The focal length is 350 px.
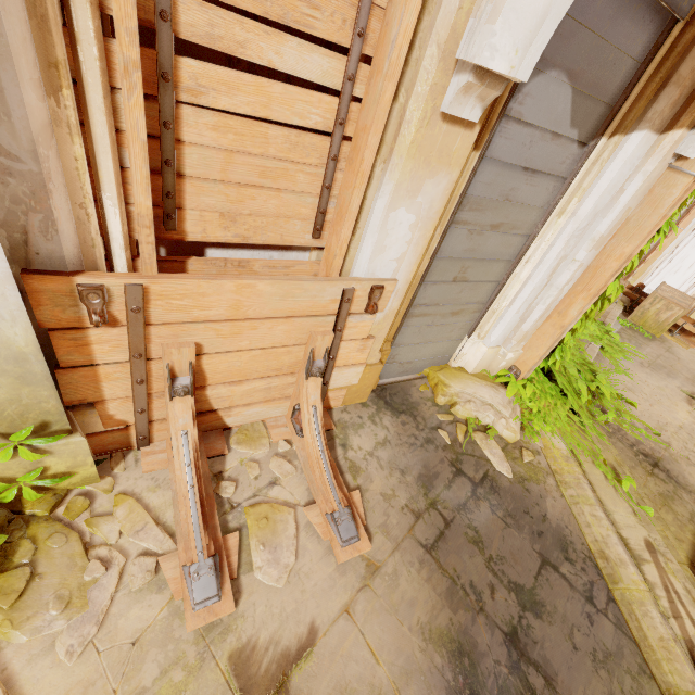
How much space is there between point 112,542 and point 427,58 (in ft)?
11.4

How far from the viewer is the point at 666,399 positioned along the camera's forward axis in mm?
6973

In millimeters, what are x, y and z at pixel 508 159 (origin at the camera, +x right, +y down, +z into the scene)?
(1256, -1468, 2707)

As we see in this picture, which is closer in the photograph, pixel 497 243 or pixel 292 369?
pixel 292 369

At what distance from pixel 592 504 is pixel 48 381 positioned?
15.6ft

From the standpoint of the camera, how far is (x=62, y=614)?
78.0 inches

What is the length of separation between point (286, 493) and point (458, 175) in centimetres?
276

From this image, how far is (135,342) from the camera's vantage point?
2125 millimetres

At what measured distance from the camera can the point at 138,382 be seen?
2324 mm

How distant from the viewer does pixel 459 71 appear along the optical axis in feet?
6.10

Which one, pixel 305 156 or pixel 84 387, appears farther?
pixel 84 387

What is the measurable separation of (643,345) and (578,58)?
345 inches

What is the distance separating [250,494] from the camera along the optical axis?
2.80 metres

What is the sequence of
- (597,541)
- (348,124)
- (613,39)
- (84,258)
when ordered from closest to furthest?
(84,258) < (348,124) < (613,39) < (597,541)

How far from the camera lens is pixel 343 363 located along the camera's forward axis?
322 centimetres

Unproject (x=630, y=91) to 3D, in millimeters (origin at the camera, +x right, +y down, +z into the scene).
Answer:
(2197, -1986, 2699)

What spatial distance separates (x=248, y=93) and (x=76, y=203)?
0.99 m

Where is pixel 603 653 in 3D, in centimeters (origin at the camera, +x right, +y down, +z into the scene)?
(195, 233, 265)

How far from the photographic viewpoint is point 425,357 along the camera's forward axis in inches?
168

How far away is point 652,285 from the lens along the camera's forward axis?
1316cm

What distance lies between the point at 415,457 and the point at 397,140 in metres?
2.79

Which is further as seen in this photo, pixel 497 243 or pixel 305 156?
pixel 497 243

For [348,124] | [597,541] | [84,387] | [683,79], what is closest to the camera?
[348,124]
